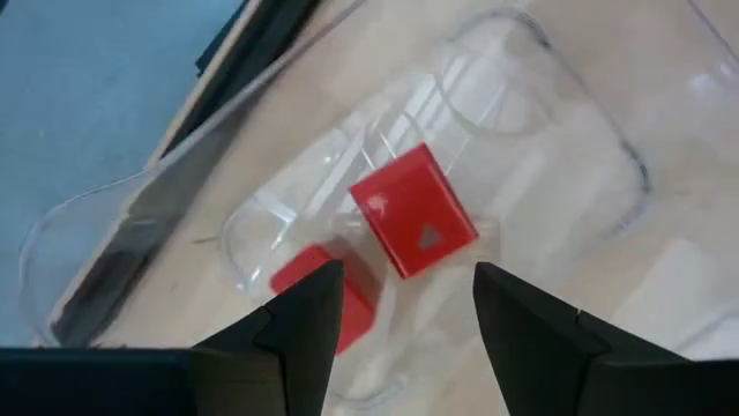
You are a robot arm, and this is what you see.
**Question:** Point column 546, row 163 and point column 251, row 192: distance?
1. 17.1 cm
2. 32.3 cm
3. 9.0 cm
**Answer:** 1

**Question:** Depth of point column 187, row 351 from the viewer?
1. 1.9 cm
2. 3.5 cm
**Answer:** 2

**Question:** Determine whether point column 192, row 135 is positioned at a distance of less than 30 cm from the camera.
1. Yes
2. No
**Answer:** 1

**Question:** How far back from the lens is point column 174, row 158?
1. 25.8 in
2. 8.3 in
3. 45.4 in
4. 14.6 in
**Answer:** 2

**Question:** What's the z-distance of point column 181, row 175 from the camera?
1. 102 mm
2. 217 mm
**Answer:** 2

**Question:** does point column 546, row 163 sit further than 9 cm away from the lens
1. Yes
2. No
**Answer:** 1

